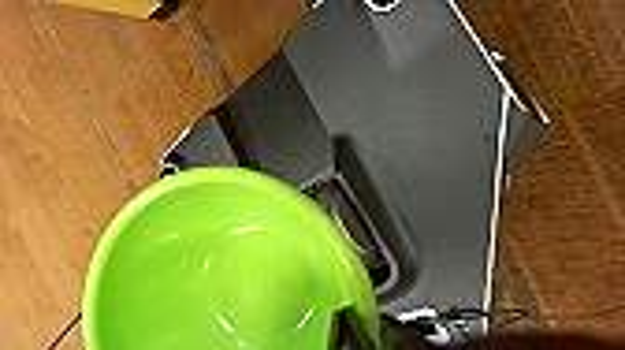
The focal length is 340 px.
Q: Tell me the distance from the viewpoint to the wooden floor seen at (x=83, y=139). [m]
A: 1.280 m.
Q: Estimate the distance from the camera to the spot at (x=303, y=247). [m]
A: 0.154 m.
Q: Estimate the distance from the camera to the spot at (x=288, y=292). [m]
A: 0.159 m.
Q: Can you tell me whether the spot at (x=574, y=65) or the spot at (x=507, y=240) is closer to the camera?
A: The spot at (x=574, y=65).
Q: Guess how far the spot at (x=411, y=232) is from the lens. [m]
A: 0.449 m.
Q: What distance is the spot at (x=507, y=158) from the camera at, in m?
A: 0.398 m.
